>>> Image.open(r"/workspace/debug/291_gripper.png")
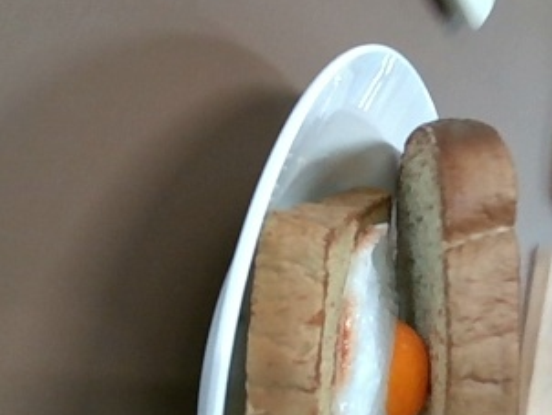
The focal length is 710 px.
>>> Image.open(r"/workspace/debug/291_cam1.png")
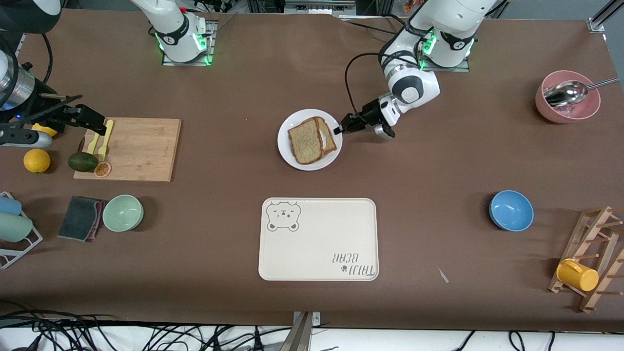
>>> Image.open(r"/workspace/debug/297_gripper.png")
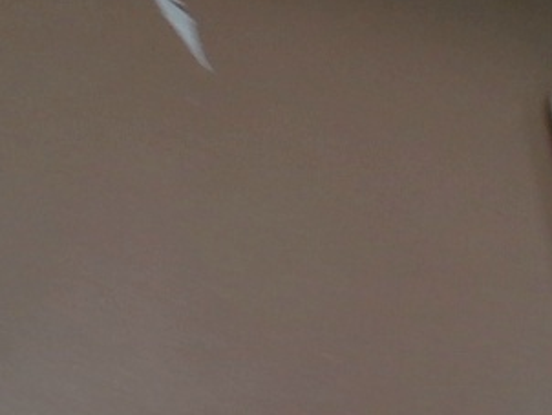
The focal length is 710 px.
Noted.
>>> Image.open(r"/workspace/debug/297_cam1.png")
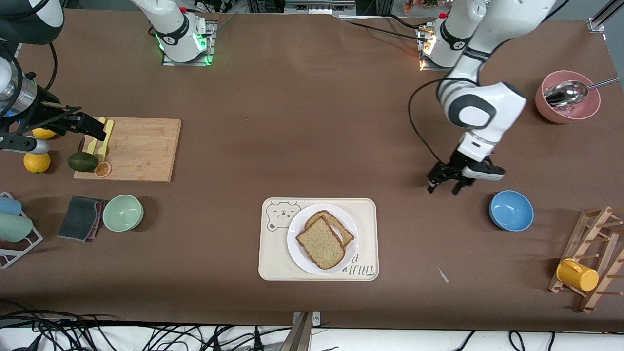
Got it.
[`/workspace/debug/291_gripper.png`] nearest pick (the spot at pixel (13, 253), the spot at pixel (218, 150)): The spot at pixel (13, 253).
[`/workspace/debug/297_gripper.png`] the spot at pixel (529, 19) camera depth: 427 mm.
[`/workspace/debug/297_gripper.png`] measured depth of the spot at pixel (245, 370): 273 mm.
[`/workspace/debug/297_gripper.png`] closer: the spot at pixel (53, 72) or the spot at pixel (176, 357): The spot at pixel (176, 357).
